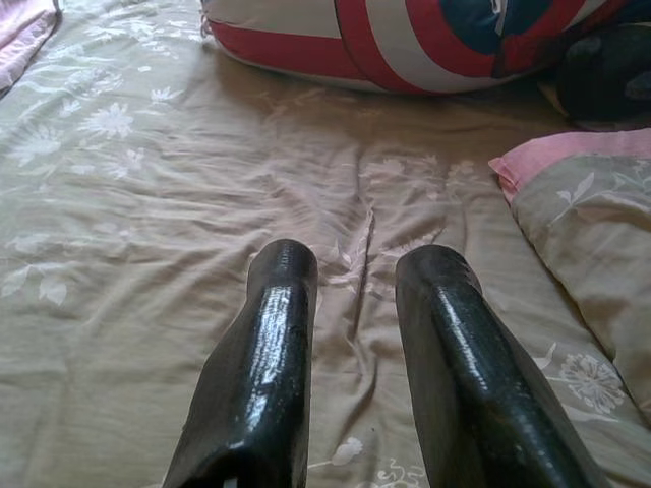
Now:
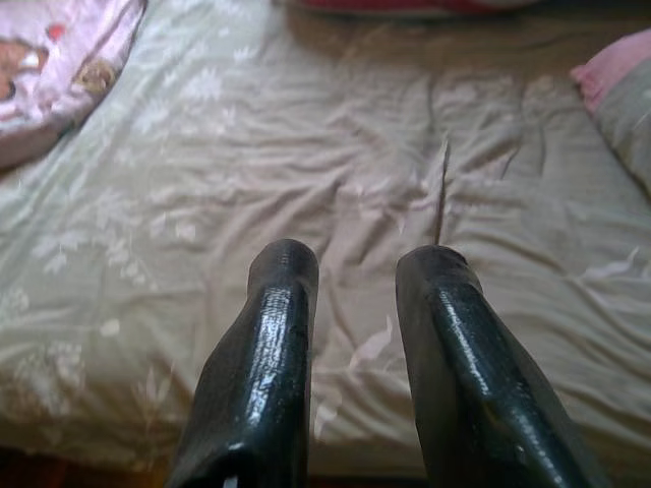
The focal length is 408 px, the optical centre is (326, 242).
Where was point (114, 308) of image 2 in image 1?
out of view
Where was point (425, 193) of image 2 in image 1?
[346, 268]
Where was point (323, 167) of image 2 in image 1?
[237, 228]
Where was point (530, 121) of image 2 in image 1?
[453, 202]
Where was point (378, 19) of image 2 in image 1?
[311, 83]
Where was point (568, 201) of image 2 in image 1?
[489, 289]
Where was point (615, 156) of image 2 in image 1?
[532, 247]
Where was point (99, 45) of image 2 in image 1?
out of view
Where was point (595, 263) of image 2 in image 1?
hidden
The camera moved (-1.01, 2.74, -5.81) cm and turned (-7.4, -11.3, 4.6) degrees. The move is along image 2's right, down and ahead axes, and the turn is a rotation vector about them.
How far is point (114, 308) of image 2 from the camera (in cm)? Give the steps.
Same point in image 1: out of view, so can't triangulate
Depth by eye: about 48.4 cm
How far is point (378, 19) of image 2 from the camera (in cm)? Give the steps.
Same point in image 1: (311, 83)
Lens distortion: small
With the camera's turn undone = (311, 83) rotated by (7.4, 11.3, -4.6) degrees = (378, 15)
Parallax in y = 15 - 19 = -4 px, too small to triangulate
Depth by eye: about 76.2 cm
